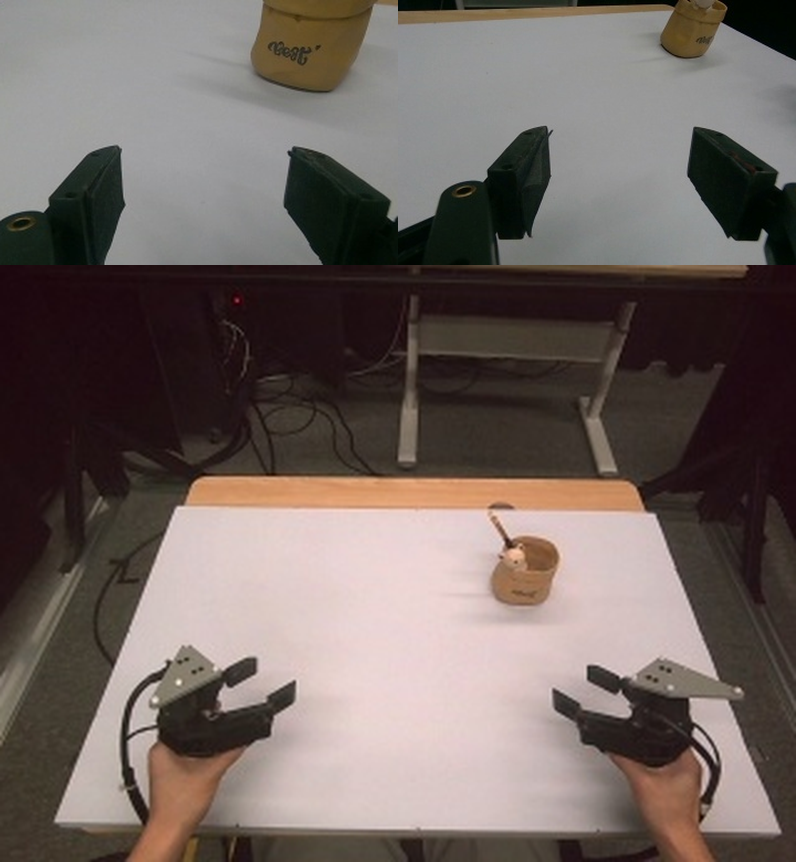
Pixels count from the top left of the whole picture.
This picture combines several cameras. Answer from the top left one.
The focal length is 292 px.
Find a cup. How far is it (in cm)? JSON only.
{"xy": [309, 43], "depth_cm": 20.3}
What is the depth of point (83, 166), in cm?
8.7
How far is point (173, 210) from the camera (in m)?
0.176
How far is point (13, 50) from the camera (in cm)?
36.6
